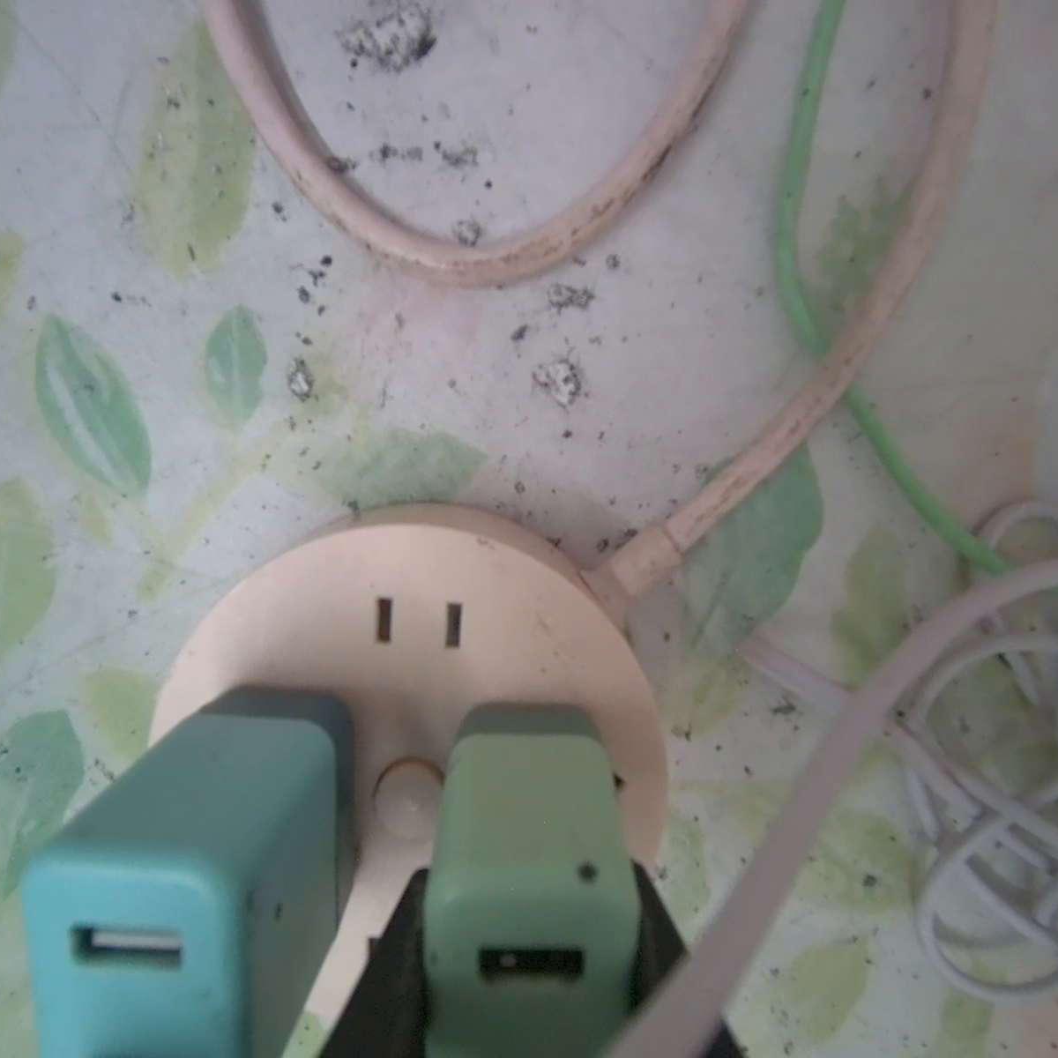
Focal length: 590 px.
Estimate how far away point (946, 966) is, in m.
0.151
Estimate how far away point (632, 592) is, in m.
0.138
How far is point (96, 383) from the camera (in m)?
0.127
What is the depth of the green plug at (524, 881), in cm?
7.1
